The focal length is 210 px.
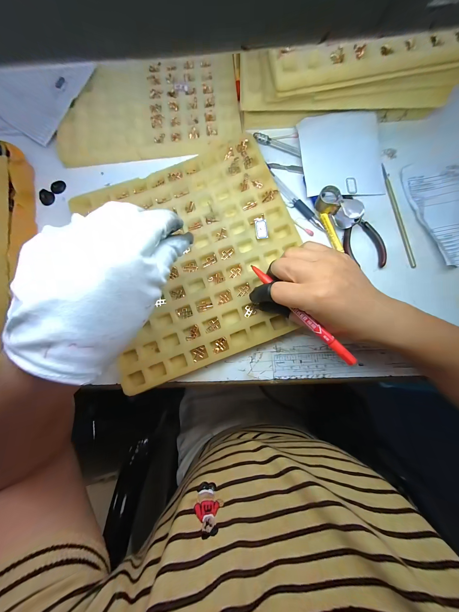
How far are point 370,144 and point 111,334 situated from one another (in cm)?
39.2

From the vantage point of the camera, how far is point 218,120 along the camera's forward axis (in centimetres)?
29.1

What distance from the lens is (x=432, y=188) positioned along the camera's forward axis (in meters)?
0.273

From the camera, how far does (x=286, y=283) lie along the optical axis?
0.188 metres

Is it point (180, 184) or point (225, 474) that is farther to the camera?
point (180, 184)

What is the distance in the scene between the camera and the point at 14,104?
308mm

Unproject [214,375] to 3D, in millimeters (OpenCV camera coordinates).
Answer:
(-18, 83, 246)

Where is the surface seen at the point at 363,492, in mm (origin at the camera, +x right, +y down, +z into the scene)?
(119, 166, 183)

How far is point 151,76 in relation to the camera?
298mm

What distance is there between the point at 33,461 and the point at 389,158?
533mm

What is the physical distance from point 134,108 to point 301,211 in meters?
0.279

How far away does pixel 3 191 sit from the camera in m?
0.242

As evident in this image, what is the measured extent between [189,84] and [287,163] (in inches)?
7.34

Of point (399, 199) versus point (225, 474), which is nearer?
point (225, 474)

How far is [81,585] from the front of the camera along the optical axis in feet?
0.464

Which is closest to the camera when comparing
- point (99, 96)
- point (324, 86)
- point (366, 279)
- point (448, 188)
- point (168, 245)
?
point (168, 245)

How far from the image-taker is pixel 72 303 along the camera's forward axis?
10.8 centimetres

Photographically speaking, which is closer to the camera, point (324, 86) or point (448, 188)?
point (324, 86)

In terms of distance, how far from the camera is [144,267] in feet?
0.407

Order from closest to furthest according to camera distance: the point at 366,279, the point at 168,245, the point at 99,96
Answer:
the point at 168,245
the point at 366,279
the point at 99,96

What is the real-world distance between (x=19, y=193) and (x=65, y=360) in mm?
286

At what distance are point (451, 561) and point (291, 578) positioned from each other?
10.6 cm

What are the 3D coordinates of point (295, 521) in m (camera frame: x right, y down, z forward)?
(0.054, 0.177, 0.169)
